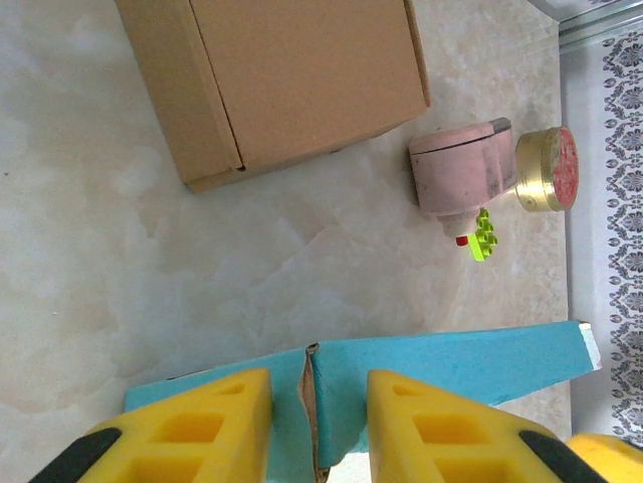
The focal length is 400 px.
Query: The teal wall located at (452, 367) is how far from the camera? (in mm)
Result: 124
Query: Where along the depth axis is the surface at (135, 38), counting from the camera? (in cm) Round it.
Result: 17
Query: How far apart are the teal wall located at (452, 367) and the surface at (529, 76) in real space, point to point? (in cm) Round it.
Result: 50
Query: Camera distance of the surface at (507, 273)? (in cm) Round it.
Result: 44
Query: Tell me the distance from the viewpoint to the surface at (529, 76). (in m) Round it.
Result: 0.49
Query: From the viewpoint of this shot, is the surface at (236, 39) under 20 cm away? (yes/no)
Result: yes
